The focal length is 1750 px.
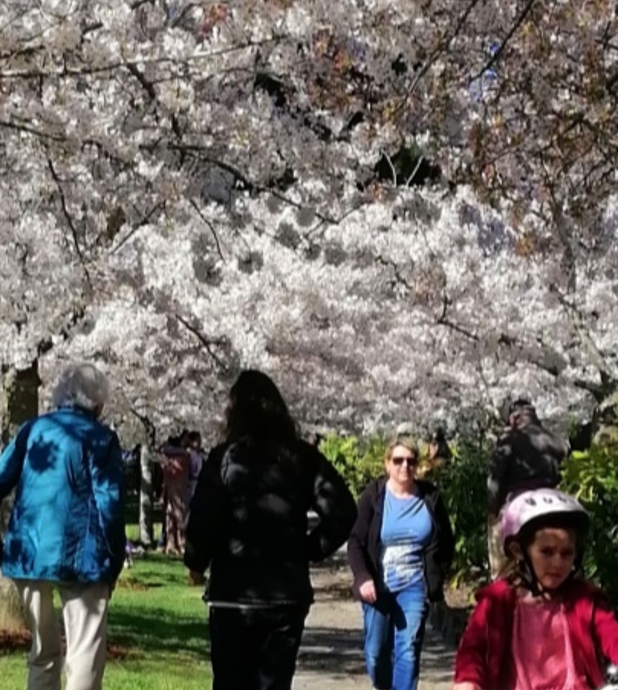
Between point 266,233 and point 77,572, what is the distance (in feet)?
33.6

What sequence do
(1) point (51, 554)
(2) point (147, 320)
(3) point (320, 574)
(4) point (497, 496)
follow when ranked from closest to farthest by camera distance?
(1) point (51, 554) → (4) point (497, 496) → (2) point (147, 320) → (3) point (320, 574)

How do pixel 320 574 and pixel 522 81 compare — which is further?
pixel 320 574

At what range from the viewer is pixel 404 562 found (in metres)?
10.3

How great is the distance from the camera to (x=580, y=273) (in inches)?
837

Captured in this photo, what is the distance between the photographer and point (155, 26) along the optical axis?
379 inches

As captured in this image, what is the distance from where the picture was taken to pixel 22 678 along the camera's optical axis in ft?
40.0

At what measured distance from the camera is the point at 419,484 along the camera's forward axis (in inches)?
420

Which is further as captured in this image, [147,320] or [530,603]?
[147,320]

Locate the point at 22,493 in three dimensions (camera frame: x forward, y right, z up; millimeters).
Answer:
(7656, -1221, -624)

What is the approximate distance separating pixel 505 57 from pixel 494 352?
14.3 m

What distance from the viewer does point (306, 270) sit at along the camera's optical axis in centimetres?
2062

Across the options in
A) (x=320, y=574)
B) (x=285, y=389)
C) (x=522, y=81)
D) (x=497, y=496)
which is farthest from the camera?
(x=320, y=574)

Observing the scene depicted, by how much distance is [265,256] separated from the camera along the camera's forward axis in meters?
20.6

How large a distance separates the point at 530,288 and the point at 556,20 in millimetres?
13438

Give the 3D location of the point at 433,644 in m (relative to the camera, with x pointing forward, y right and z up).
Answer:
(16.09, 1.13, -2.68)

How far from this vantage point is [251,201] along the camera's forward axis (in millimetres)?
15193

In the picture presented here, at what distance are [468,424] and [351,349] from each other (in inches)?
189

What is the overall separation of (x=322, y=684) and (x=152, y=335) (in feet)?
23.9

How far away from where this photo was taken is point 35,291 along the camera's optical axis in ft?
54.4

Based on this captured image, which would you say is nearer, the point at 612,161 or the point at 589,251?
the point at 612,161

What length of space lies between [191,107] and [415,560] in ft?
9.73

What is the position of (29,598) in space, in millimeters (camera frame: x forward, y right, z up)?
(7595, -1170, -1057)
